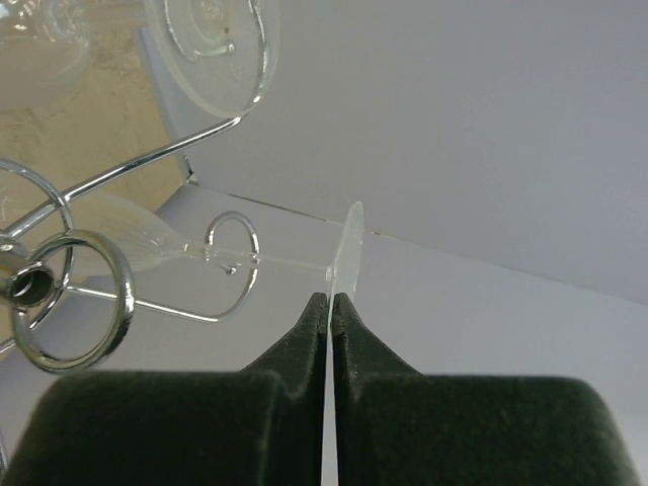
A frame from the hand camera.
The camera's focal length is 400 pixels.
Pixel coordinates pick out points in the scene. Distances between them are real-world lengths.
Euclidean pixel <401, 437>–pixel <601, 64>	45.1 cm
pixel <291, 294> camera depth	55.4 cm
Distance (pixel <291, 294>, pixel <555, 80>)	39.6 cm
